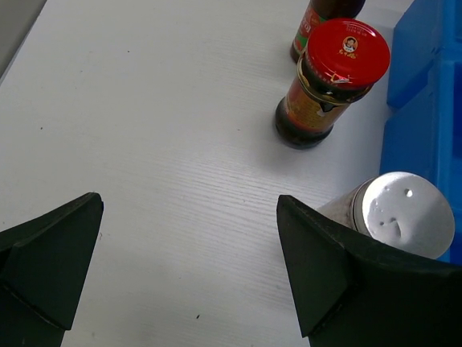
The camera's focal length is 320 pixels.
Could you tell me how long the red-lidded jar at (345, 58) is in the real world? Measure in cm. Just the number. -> 13.4
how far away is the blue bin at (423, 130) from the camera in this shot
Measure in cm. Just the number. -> 27.8
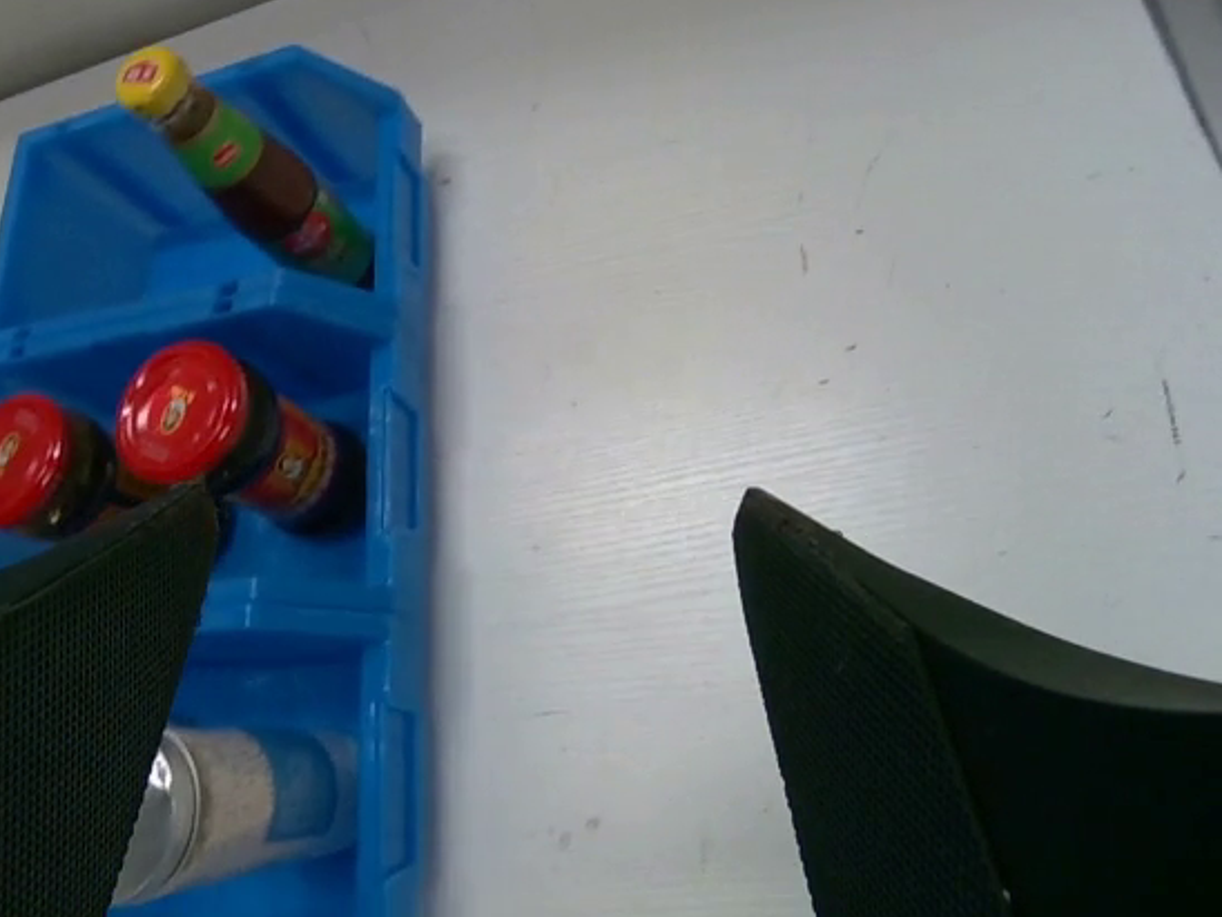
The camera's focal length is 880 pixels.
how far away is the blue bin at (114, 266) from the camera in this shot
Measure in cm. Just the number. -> 58.7
